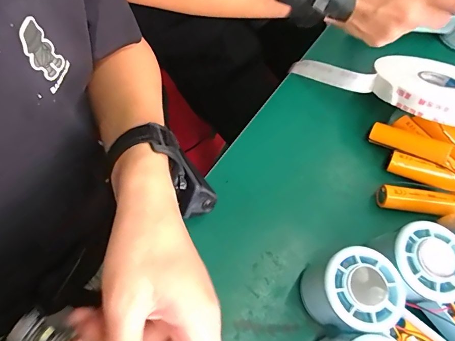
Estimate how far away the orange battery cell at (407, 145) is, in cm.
35.3
